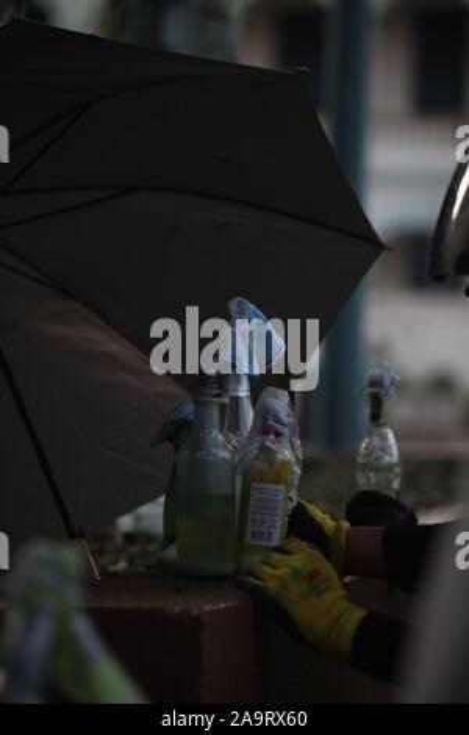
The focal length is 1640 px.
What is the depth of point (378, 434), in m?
4.574
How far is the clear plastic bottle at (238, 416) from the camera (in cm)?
375.6
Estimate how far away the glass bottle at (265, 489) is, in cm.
345.3
